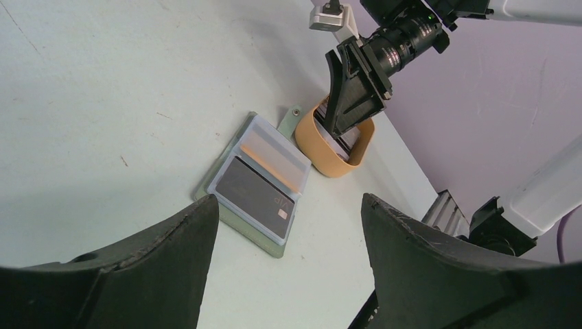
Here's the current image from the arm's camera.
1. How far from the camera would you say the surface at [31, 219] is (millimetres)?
181 mm
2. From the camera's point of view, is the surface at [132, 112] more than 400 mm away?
no
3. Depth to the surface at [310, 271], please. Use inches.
12.4 in
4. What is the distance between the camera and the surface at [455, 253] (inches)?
2.9 in
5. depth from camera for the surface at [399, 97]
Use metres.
0.761 m
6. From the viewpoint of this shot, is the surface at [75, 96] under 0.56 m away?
yes
